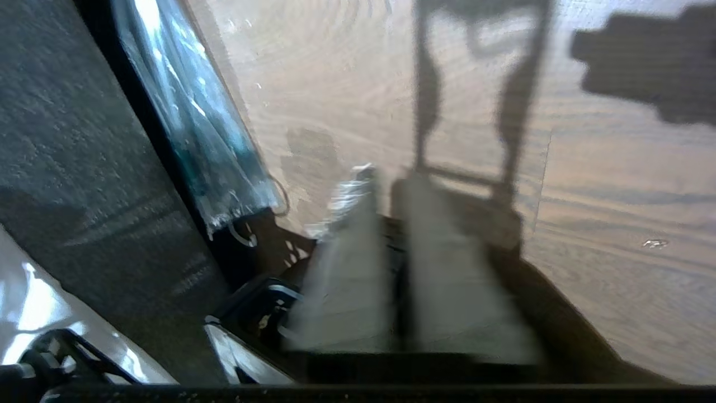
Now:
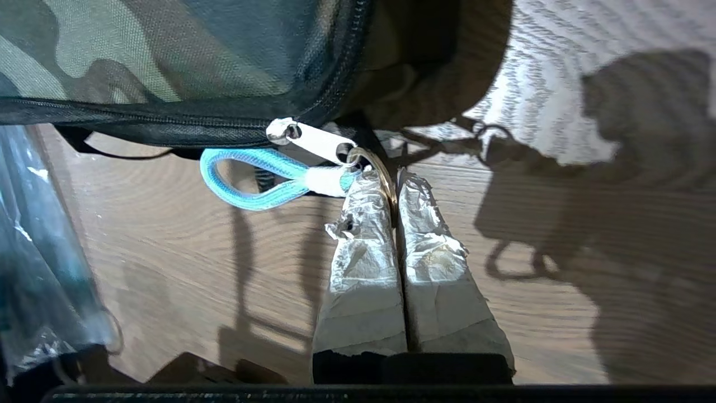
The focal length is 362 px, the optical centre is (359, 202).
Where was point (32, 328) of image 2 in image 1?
[220, 194]
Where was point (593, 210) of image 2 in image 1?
out of view
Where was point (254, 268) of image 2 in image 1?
[440, 115]
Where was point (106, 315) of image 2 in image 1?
[272, 182]
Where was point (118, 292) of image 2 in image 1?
[282, 159]
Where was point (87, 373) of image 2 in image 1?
[256, 233]
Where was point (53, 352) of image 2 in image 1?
[239, 213]
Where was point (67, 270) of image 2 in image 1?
[235, 143]
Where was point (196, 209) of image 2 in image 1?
[371, 58]
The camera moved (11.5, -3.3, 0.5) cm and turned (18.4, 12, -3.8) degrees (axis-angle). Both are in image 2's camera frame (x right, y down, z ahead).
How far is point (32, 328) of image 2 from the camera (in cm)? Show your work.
Match in image 1: (220, 194)
Lens distortion: small
With the camera's turn undone = (220, 194) rotated by (-18.4, -12, 3.8) degrees = (111, 306)
Parallax in x = 111 - 32 = 79 px
Pixels from centre = 111 - 359 = -248 px
Depth = (focal length × move right - pixels from centre × move ahead) / parallax = (362 × 11.5 - (-248) × 0.5) / 79 = (4163 - (-124)) / 79 = 4287 / 79 = 54.3 cm
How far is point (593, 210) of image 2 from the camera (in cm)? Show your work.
Match in image 1: out of view, so can't triangulate
Depth by eye ≈ 23.1 cm
